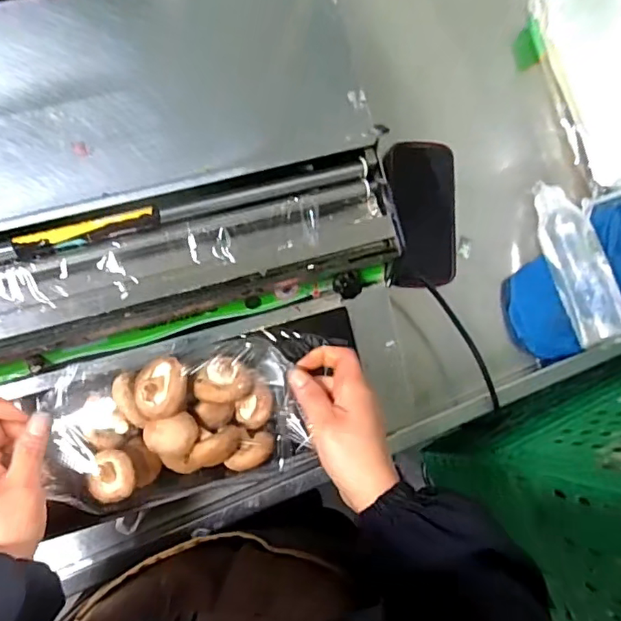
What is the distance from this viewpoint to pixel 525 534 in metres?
0.576

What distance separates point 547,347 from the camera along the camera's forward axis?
685 millimetres

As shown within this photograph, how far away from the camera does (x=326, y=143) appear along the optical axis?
482 mm

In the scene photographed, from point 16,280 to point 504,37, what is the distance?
717 millimetres

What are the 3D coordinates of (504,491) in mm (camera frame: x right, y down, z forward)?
(210, 198, 593)

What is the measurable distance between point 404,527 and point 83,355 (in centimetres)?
30.8

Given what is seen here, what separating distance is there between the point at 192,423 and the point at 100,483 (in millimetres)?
89

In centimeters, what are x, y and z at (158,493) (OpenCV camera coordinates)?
(-13.2, 15.9, 45.5)

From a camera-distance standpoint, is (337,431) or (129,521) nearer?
(337,431)

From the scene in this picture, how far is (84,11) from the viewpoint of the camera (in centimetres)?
45.8

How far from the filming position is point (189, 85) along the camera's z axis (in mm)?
479

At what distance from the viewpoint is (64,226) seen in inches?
17.03

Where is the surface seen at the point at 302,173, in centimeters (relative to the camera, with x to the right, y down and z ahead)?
(-0.8, -11.5, 48.5)

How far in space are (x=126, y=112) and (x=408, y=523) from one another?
1.278 ft

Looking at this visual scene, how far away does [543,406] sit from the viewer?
2.317 ft

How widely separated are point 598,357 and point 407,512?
383mm

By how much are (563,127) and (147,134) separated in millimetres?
501

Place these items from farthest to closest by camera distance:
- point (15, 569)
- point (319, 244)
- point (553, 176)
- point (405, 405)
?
point (553, 176) > point (405, 405) > point (319, 244) > point (15, 569)

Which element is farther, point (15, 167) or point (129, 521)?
point (129, 521)

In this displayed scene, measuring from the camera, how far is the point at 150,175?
45.2 cm

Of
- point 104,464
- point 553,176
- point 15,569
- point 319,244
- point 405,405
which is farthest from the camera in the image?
point 553,176

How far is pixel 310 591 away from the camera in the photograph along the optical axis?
36.4 cm

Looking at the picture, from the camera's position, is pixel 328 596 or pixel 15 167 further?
pixel 15 167
